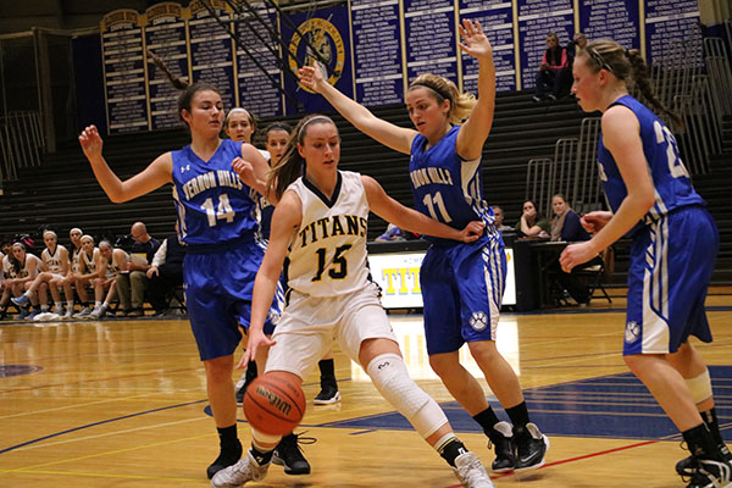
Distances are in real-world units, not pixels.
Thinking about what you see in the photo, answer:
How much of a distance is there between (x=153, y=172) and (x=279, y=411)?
4.99 ft

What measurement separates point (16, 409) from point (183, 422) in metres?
1.62

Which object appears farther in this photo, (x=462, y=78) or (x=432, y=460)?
(x=462, y=78)

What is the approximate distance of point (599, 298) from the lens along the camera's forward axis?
545 inches

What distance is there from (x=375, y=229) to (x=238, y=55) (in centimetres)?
623

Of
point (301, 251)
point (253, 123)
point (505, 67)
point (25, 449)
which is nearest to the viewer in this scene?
point (301, 251)

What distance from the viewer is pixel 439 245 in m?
4.45

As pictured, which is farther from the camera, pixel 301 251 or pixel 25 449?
pixel 25 449

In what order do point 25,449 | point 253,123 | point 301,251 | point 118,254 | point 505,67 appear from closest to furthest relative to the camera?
point 301,251 → point 25,449 → point 253,123 → point 118,254 → point 505,67

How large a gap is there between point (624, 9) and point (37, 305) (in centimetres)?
1084

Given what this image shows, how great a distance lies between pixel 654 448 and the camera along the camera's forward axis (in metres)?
4.39

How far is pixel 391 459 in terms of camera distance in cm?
455

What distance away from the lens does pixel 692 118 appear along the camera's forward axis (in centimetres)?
1488

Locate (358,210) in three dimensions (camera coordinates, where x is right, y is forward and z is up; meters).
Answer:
(-0.03, 4.09, 0.13)

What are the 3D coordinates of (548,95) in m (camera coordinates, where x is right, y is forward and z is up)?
(2.84, 16.20, 2.31)

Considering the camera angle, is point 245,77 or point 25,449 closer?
point 25,449

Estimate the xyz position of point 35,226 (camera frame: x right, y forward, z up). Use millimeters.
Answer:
(-6315, 19906, 339)

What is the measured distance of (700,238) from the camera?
3512 mm

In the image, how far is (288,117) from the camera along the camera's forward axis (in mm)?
19859

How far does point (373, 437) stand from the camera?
511cm

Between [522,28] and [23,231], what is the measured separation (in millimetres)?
10118

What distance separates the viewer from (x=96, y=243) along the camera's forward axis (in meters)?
17.8

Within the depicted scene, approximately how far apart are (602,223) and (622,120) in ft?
1.66
